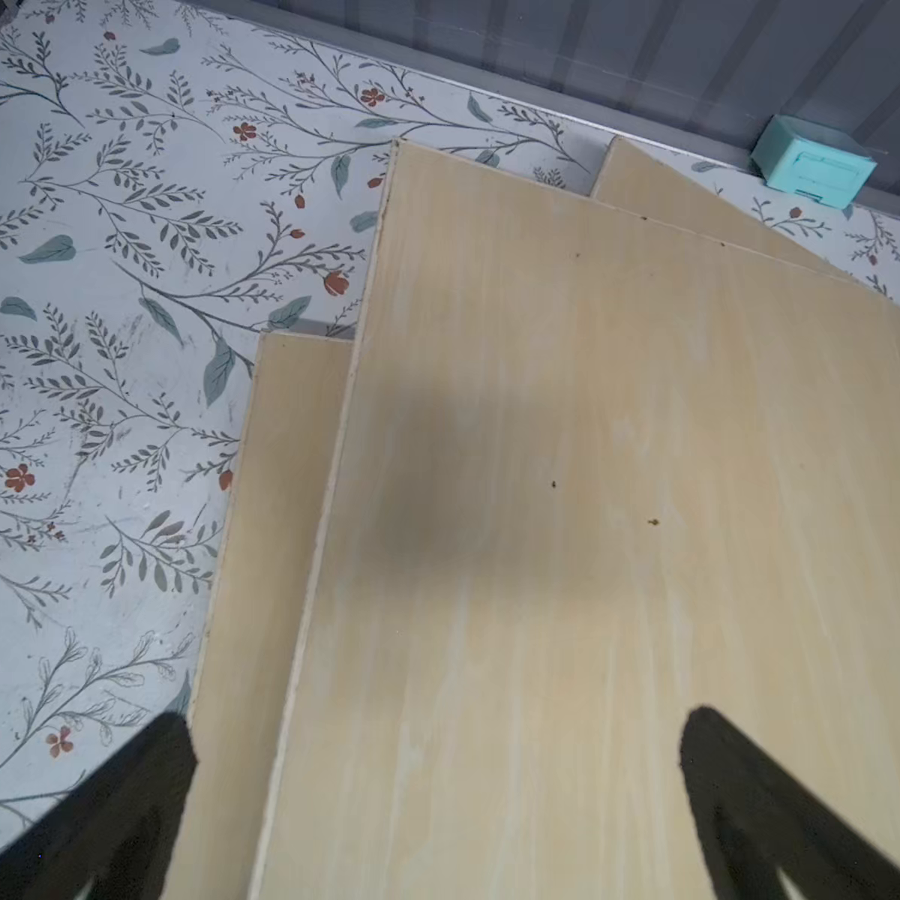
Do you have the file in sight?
No
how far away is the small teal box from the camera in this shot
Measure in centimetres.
Roughly 34.2 cm
